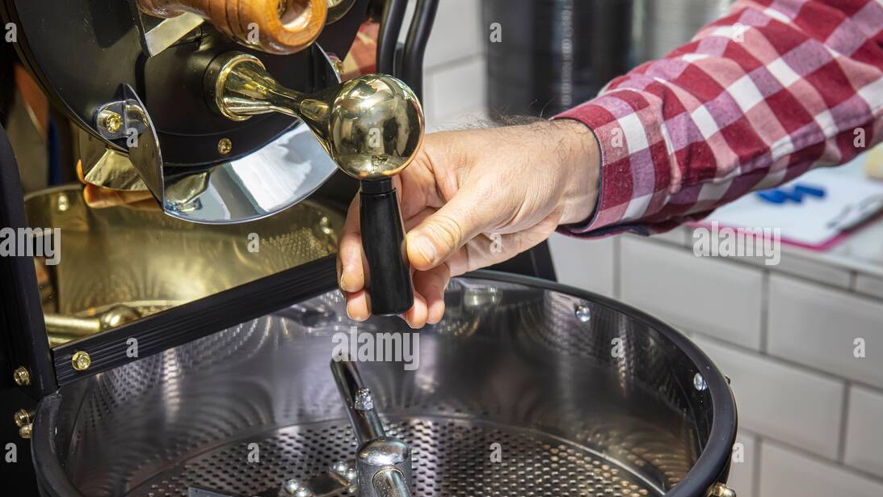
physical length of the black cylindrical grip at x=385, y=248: 0.069 metres
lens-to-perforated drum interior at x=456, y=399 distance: 1.209 metres
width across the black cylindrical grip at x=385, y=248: 0.020 metres
